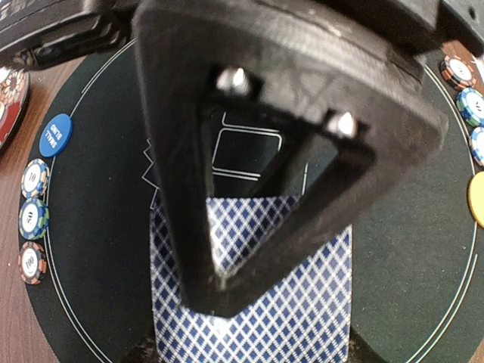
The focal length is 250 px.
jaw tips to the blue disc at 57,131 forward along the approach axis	14.6 centimeters
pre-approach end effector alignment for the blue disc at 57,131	left 19.7 centimeters, up 5.5 centimeters
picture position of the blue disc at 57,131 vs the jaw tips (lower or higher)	higher
